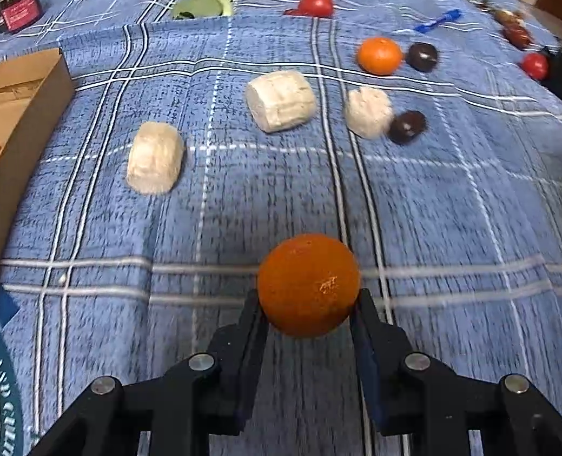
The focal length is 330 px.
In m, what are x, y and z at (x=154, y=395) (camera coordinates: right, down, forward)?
(-0.032, 0.041, 0.070)

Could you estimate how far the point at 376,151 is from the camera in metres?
0.18

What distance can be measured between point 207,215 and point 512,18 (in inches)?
18.05

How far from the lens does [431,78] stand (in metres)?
0.23

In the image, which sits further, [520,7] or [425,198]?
[520,7]

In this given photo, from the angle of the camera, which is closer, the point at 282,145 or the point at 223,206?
the point at 223,206

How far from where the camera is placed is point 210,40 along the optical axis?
0.23m

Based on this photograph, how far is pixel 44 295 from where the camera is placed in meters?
0.13

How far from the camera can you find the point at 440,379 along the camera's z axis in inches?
2.57

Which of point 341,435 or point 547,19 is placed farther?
point 547,19

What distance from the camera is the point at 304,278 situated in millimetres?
99

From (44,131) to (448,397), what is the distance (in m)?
0.24

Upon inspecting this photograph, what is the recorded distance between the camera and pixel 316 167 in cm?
17.5

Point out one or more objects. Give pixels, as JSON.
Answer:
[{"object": "small jar", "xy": [19, 9]}]

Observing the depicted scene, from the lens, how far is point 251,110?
0.609ft

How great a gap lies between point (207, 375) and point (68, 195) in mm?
145

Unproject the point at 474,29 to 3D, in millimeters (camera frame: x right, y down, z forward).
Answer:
(219, -229, 285)

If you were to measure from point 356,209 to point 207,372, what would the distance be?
11.5 centimetres
